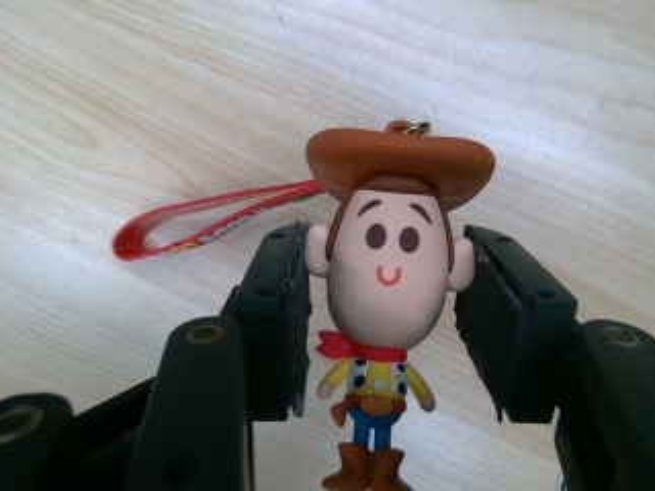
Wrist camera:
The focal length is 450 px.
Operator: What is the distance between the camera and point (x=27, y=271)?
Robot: Roughly 19.0 cm
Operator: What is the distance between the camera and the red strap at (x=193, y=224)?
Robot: Roughly 18.8 cm
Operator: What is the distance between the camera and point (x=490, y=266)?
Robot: Roughly 9.1 cm
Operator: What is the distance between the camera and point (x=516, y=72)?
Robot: Roughly 18.3 cm
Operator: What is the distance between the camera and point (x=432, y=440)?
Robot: Roughly 19.2 cm
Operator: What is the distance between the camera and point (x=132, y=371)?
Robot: Roughly 19.1 cm
